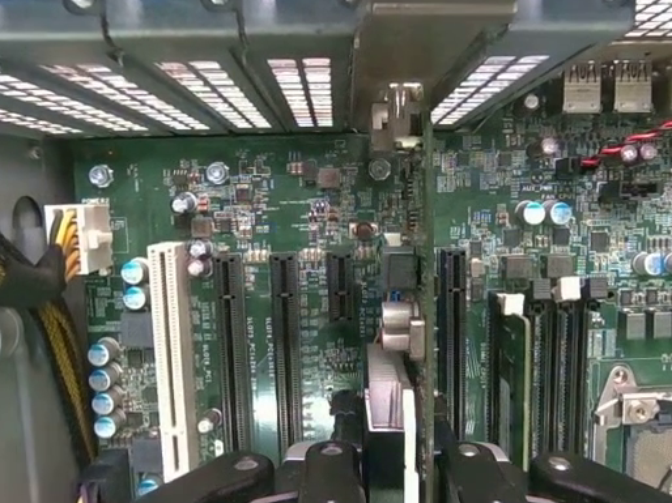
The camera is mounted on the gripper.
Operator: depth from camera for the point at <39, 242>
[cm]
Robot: about 18.1 centimetres
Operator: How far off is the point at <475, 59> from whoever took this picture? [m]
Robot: about 0.095 metres
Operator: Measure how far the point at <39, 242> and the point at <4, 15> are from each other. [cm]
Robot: about 11.9 centimetres
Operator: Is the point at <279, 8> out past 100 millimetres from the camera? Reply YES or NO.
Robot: NO
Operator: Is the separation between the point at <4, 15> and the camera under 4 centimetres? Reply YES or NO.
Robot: NO
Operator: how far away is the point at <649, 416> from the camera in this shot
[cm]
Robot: about 19.3 centimetres
